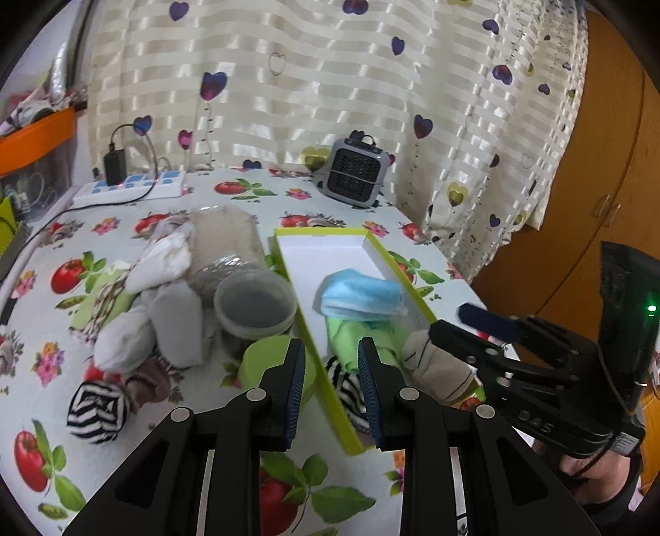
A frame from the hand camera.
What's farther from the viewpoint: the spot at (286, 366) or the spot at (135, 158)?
The spot at (135, 158)
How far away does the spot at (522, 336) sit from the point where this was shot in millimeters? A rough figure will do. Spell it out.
One hundred fifty millimetres
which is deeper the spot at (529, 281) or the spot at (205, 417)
The spot at (529, 281)
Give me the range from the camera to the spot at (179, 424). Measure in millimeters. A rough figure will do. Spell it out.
Fifty-nine millimetres
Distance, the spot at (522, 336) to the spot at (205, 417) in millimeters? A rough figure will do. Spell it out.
Two hundred six millimetres
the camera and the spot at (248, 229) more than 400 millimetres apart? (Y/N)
N
